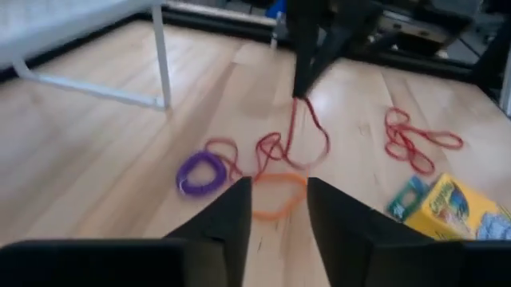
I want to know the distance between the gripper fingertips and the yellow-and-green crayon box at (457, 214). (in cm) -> 20.1cm.
